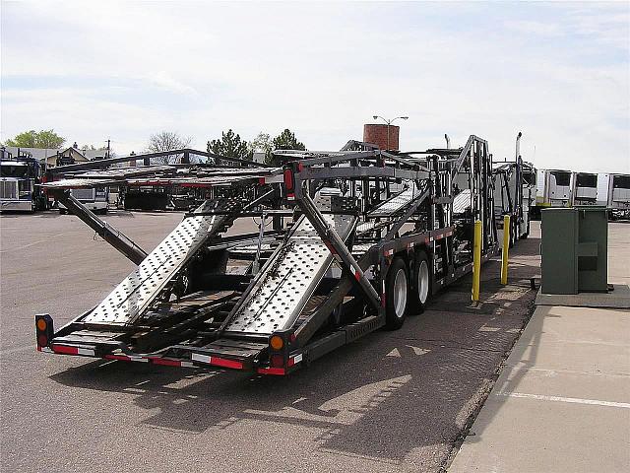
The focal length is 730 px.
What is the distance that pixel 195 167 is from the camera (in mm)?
8656

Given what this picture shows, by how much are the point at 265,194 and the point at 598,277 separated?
538 centimetres

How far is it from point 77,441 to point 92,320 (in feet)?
6.81

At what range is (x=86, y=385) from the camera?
22.3ft

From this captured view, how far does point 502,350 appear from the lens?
8.18 meters

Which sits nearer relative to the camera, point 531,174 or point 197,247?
point 197,247

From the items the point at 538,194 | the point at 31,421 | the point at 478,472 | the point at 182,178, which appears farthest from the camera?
the point at 538,194

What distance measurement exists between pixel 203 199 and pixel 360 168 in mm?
2460

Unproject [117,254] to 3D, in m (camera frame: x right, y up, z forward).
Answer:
(-4.99, -0.46, 18.56)

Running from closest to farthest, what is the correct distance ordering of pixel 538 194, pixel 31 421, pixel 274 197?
pixel 31 421
pixel 274 197
pixel 538 194

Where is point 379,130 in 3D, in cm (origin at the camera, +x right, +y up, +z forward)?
(319, 523, 3631)

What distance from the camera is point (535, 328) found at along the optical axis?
9211 millimetres

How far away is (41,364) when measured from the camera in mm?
7531

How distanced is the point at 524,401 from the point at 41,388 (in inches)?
169

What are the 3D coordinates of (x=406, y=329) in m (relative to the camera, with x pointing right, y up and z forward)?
(1.14, -1.16, 9.16)

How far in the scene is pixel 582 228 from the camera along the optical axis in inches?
433

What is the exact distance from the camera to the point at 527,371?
722cm

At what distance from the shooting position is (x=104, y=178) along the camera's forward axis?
24.2 ft

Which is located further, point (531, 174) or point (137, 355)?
point (531, 174)

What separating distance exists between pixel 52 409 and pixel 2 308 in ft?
17.3

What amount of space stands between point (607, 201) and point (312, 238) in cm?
3524

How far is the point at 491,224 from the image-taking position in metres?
15.0

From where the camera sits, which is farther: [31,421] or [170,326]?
[170,326]
